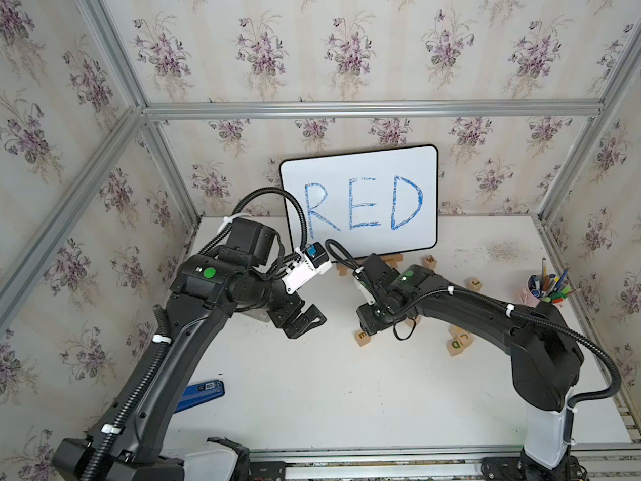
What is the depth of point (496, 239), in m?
1.183
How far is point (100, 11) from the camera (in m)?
0.772
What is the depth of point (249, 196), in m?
0.564
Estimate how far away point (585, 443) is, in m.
0.800
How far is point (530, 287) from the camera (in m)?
0.931
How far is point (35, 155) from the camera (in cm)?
66.1
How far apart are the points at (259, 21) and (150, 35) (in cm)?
25.0
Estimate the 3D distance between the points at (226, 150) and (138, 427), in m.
0.851
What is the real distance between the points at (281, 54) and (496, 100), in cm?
56.2
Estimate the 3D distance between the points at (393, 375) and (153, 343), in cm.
60.1
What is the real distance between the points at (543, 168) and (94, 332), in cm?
126.6
